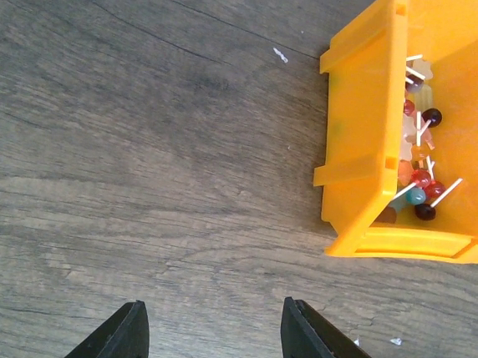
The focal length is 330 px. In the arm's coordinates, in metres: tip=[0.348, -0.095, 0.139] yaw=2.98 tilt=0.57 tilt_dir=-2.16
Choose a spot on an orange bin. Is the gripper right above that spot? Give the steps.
Orange bin: pixel (397, 28)
Going straight down, the gripper lands at: (166, 268)
Offset right in the picture ≈ 0.120 m
Offset up in the picture ≈ 0.137 m
Picture right, in the arm's axes = (cos(yaw), sin(yaw)) = (cos(2.98), sin(2.98)) = (-0.987, 0.161)
Picture up, in the arm's axes = (-sin(yaw), cos(yaw)) = (-0.161, -0.987)
Move = offset right · picture right + offset up · picture up = 0.120 · (-0.987, 0.161) + 0.137 · (-0.161, -0.987) = (-0.140, -0.116) m
Goal = tip + move = (0.348, -0.095) + (-0.140, -0.116) = (0.208, -0.211) m
Distance to move = √((-0.140)² + (-0.116)²) = 0.182 m
Lined up (within 0.02 m)? 0.182 ≥ 0.02, so no
